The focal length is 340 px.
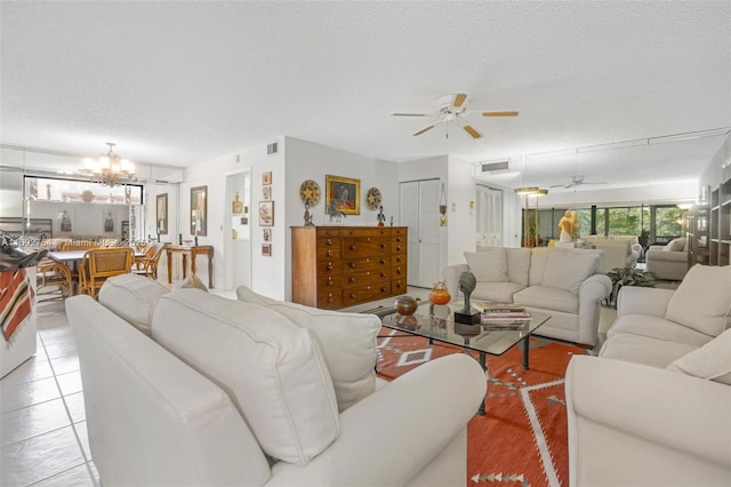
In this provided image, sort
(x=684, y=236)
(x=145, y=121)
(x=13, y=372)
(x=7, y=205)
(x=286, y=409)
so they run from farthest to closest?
(x=7, y=205), (x=684, y=236), (x=145, y=121), (x=13, y=372), (x=286, y=409)

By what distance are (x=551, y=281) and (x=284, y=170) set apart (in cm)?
351

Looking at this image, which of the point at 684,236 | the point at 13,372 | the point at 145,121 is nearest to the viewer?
the point at 13,372

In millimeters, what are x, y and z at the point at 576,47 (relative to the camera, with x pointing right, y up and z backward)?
(1458, 1355, -2371)

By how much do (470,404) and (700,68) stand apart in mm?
3315

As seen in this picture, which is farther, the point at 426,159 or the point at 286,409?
the point at 426,159

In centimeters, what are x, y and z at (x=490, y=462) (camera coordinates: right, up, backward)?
(58, -101, -158)

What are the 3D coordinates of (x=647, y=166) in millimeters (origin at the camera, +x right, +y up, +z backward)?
(4451, 1219, -5418)

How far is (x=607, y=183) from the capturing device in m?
5.70

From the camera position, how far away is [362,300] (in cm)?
492

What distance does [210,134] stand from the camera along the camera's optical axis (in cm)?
453

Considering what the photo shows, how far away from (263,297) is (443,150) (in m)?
4.83

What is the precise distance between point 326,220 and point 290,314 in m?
4.28

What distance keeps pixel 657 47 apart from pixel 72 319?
3.71 meters

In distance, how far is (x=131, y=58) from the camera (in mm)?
2568

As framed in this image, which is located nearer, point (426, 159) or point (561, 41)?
point (561, 41)

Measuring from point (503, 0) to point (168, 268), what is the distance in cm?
719

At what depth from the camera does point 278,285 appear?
482cm

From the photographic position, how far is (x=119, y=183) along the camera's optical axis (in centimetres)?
566

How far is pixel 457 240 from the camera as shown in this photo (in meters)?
6.09

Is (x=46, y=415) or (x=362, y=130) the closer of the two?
(x=46, y=415)

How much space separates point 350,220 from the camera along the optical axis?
566 centimetres

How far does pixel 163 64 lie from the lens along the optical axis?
2.65 m
